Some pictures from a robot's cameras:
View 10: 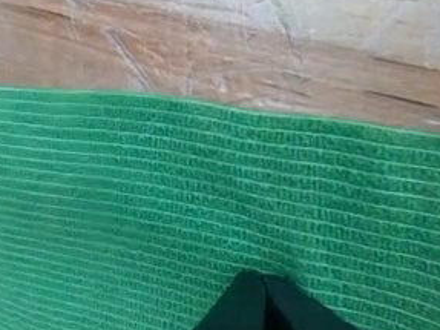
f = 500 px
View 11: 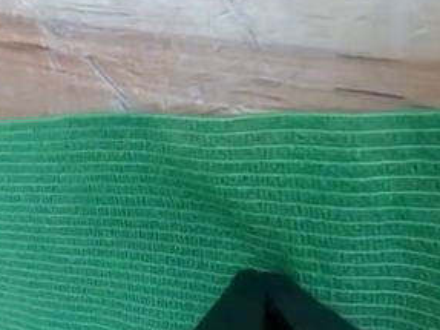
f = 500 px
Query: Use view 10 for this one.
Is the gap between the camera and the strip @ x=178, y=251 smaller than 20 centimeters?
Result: yes
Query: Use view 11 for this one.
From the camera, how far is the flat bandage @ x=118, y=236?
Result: about 11.2 centimeters
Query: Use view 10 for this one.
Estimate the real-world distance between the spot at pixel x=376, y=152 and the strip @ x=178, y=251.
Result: about 4.6 centimeters
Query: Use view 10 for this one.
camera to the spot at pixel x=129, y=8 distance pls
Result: about 10.1 centimeters
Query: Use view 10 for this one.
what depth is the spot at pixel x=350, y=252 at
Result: about 9.0 centimeters
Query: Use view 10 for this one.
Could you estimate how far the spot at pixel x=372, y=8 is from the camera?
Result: about 8.3 centimeters
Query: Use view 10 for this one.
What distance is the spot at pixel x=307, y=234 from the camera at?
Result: about 9.2 centimeters
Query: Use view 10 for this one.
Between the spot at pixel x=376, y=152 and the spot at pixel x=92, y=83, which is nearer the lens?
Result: the spot at pixel x=376, y=152
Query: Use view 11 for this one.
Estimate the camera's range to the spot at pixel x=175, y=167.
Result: about 10.2 centimeters
